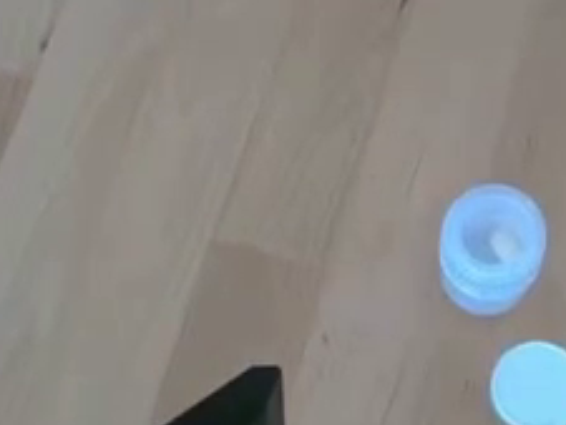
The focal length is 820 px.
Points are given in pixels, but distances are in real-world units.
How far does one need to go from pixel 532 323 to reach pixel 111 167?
17.4 centimetres

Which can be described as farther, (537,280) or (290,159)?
(290,159)

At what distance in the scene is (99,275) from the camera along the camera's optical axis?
12.77 inches

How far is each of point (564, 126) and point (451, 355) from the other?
9.7 cm

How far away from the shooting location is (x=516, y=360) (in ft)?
0.718

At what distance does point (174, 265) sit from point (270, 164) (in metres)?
0.053

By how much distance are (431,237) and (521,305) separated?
0.042m

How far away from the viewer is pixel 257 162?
32.2cm

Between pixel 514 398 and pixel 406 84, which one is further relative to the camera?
pixel 406 84

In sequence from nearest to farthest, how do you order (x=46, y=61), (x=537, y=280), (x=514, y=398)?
(x=514, y=398) < (x=537, y=280) < (x=46, y=61)

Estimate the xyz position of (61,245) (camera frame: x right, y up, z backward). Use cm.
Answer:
(-8.4, -1.3, -33.1)

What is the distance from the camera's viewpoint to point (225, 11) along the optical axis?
343 millimetres

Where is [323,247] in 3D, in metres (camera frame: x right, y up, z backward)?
(0.016, -0.013, -0.307)

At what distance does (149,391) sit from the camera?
0.307 m

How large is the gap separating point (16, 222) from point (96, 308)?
50 mm

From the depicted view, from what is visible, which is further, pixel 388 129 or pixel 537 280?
pixel 388 129

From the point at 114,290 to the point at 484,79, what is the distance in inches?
6.43

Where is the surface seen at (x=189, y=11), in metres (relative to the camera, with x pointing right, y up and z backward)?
(-0.036, 0.082, -0.346)

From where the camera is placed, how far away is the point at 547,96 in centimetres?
30.4

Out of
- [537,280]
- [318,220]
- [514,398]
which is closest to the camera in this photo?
[514,398]

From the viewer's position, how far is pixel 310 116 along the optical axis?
0.323m

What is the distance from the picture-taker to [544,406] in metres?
0.214

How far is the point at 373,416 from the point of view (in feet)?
0.941
